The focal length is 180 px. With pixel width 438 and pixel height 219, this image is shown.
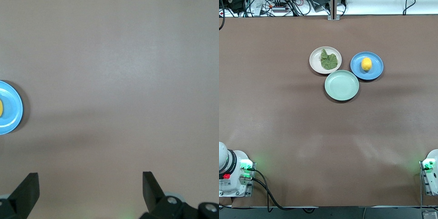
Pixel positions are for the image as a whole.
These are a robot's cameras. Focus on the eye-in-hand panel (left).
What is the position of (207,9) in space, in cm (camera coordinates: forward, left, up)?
(60.7, -33.3, 33.8)

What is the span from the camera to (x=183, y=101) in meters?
0.645

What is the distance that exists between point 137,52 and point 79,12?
243mm

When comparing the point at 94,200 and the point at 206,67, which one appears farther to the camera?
the point at 94,200

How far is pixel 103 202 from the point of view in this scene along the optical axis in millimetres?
685

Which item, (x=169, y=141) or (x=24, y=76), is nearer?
(x=24, y=76)

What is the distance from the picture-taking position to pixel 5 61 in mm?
609

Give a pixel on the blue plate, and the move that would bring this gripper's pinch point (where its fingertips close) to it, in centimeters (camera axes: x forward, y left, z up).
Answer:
(11, 115), offset (45.9, 33.7, 4.0)

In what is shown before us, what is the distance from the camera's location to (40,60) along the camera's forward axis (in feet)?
2.010

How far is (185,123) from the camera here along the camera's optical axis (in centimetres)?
65.5

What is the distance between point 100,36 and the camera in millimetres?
608

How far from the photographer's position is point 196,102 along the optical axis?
2.121ft

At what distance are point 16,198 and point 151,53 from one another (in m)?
0.605

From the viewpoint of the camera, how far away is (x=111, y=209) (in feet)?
2.264

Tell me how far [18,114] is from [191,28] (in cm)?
67.4

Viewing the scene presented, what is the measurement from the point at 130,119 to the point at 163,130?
0.130 m

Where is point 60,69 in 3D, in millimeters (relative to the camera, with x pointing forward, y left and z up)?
(618, 174, 143)

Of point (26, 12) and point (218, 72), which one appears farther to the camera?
point (218, 72)
